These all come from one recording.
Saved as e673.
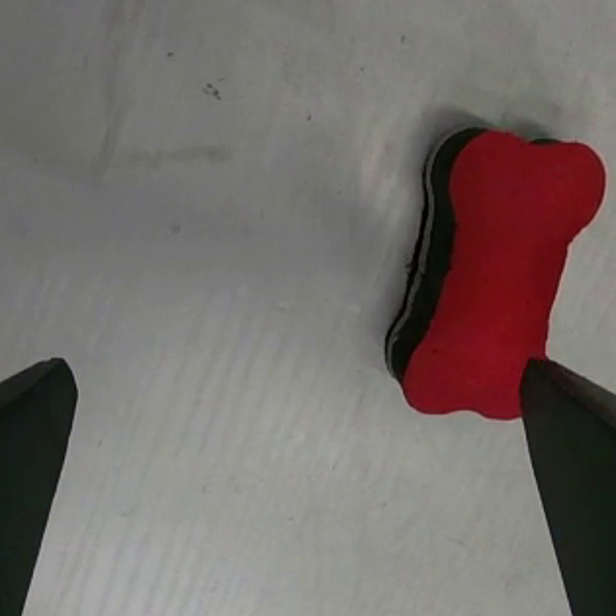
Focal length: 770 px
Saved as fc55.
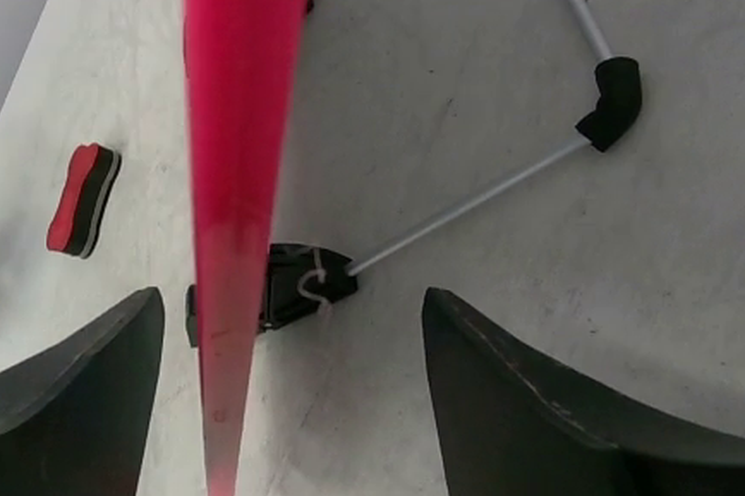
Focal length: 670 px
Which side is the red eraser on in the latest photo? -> Left.
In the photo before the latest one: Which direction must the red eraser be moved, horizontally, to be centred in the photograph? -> Left.
